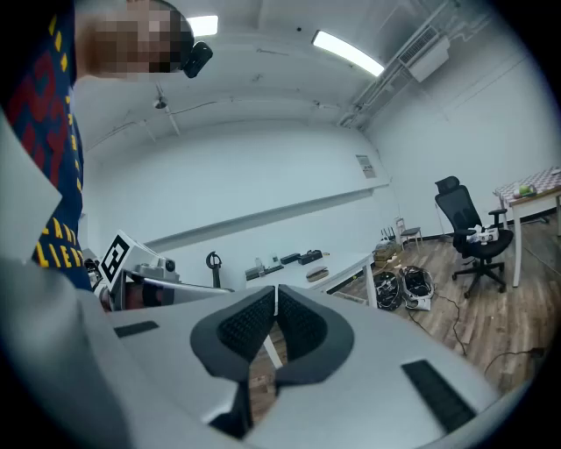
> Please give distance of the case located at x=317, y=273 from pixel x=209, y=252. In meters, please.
I get 1.35 meters.
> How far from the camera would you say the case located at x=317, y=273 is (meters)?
Estimated at 0.85 meters.
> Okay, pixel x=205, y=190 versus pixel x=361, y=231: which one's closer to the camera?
It's pixel x=205, y=190.
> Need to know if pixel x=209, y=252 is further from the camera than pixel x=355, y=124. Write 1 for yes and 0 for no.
0
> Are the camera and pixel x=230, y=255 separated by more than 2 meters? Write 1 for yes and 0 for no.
0
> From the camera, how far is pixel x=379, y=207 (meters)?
Close to 2.40 meters.
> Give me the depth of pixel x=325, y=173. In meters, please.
Estimated at 2.04 meters.
